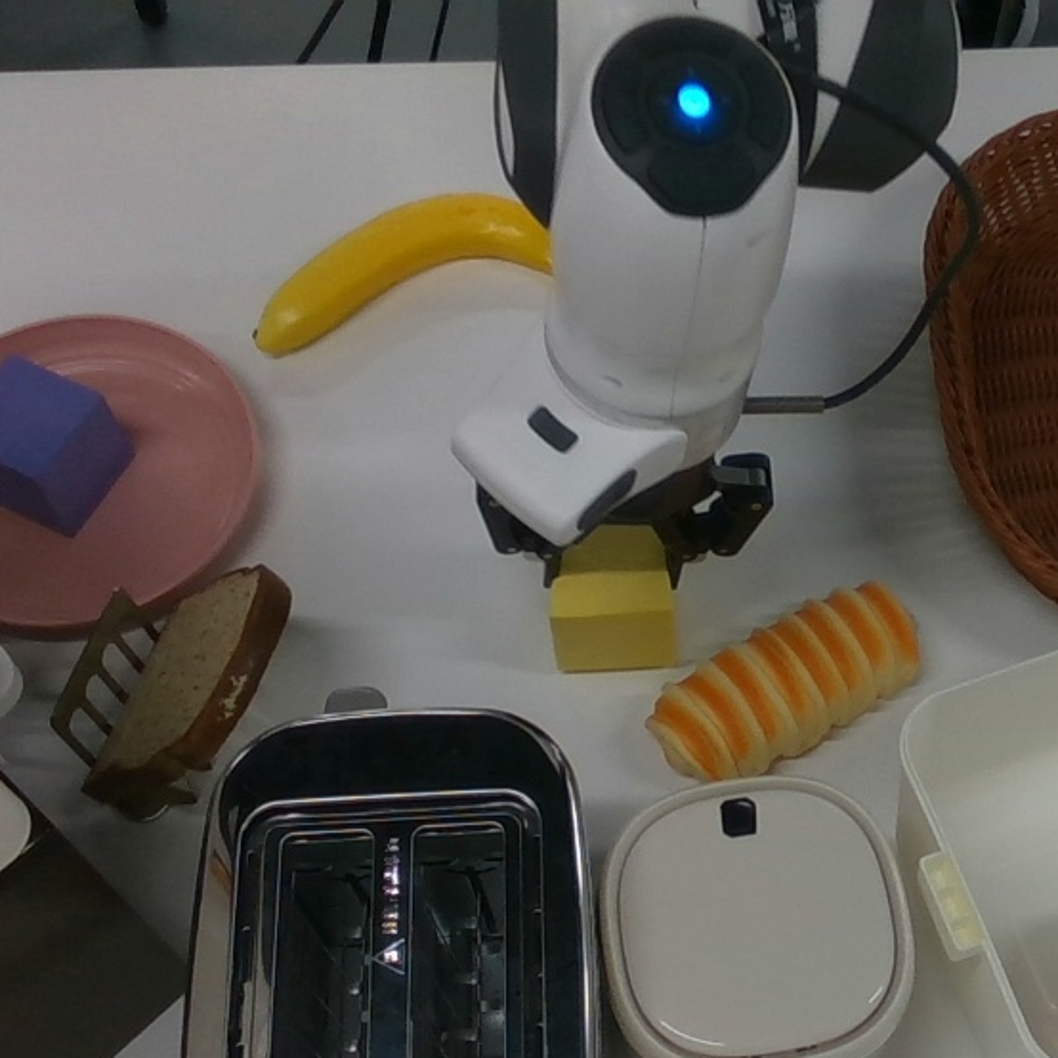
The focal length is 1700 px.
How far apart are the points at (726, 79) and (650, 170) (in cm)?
4.3
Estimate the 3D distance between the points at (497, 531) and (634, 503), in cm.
9.9
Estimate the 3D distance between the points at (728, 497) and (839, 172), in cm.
18.4
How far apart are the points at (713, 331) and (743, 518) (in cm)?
21.0
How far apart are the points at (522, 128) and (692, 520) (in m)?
0.27
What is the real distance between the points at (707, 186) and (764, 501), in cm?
25.6
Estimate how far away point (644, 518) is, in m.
0.76
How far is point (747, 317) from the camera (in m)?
0.62
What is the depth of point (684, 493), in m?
0.75
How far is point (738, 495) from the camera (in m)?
0.81
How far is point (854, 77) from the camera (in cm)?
64.2
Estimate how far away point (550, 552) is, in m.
0.84
